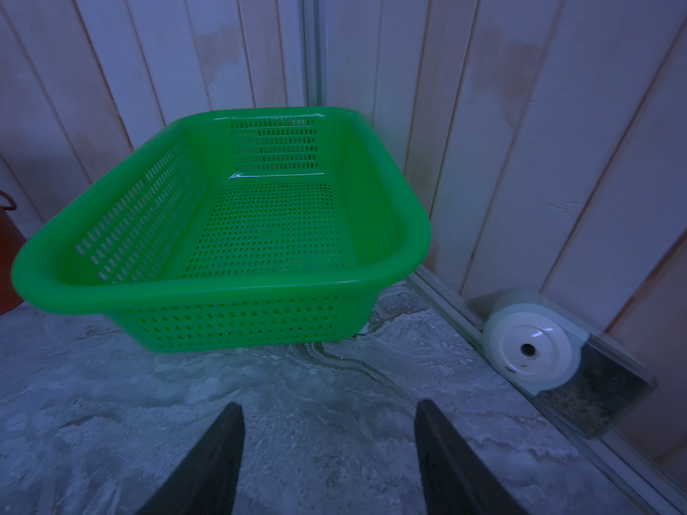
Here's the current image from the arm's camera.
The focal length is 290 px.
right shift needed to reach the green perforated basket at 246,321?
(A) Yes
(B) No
B
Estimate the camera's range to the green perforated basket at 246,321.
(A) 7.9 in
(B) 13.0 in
A
